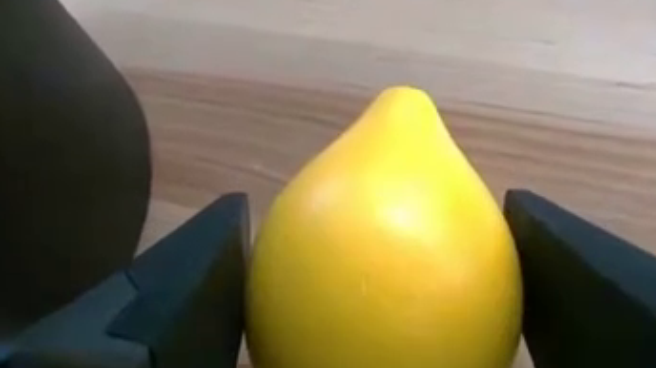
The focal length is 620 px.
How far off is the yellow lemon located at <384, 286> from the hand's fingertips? ~31 millimetres
